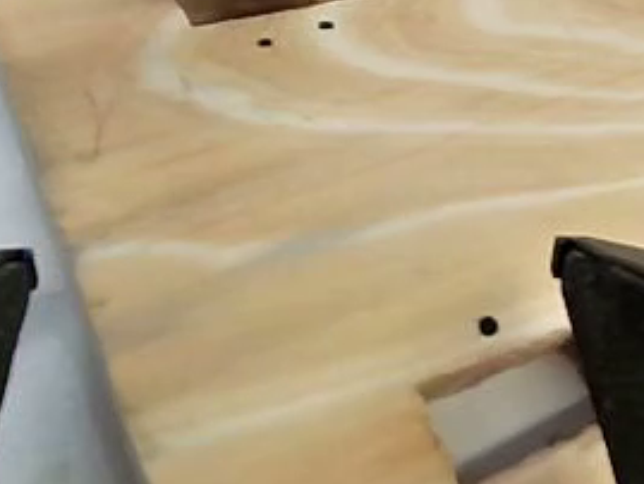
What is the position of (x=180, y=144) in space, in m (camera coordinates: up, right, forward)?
(0.015, -0.022, 0.113)

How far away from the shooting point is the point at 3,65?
11.9cm

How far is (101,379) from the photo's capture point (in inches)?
4.42

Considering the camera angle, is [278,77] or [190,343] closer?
[190,343]

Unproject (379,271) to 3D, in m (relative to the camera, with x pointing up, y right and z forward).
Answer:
(-0.004, 0.008, 0.104)

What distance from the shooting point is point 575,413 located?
0.10m

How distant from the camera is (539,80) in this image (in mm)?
135

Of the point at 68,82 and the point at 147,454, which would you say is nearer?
the point at 147,454

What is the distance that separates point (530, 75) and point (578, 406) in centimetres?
6.4

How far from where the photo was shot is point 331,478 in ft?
0.30

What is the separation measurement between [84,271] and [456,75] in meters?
0.07

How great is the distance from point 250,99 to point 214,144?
0.040ft

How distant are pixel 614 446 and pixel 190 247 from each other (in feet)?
0.20

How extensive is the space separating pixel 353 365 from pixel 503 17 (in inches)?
3.27

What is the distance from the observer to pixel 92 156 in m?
0.11

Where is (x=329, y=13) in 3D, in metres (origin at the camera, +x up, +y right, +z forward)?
(0.044, 0.001, 0.137)

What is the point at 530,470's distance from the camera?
95 mm

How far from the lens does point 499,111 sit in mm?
128

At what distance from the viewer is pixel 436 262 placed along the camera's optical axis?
4.22 inches

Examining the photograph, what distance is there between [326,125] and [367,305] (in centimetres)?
3.4
